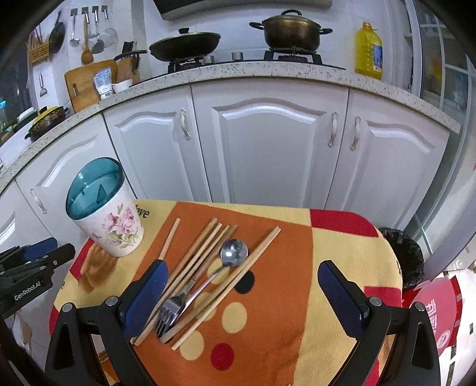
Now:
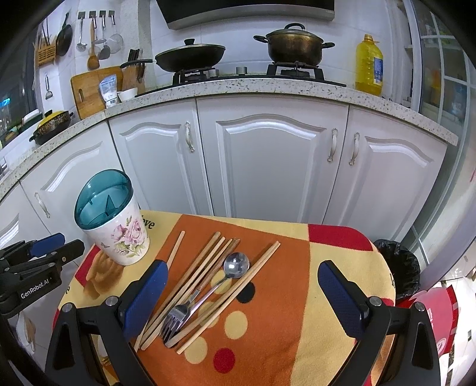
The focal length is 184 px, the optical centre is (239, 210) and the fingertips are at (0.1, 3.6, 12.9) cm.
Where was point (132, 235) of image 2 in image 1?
[124, 223]
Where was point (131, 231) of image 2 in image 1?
[123, 220]
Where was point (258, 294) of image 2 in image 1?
[258, 284]
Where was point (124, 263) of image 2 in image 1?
[118, 255]
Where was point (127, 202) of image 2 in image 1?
[117, 189]
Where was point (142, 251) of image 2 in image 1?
[135, 240]
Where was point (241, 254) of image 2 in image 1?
[238, 241]
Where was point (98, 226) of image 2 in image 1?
[88, 215]
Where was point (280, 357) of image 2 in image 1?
[283, 352]
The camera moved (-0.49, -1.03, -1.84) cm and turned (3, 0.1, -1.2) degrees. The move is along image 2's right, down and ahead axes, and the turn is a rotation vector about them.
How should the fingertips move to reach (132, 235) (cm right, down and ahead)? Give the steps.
Same point in image 1: (124, 223)
Lens distortion: too large to triangulate
Depth ≈ 26.2 cm
Right of the camera ≈ -17.6 cm
Down from the camera ≈ 4.0 cm
From the fingertips = (right, down, depth) - fingertips = (-17.6, 4.0, 26.2) - (0.1, 3.6, 12.9) = (-17.7, 0.4, 13.3) cm
Would the fingertips close on that exact spot? no
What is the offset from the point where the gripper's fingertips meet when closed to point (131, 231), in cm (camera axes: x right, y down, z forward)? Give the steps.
Same point in image 1: (123, 220)
Lens distortion: too large to triangulate
Depth ≈ 25.8 cm
Right of the camera ≈ -17.5 cm
Down from the camera ≈ 3.4 cm
From the fingertips = (right, down, depth) - fingertips = (-17.5, 3.4, 25.8) - (0.1, 3.6, 12.9) = (-17.6, -0.2, 12.9) cm
Would the fingertips close on that exact spot? no
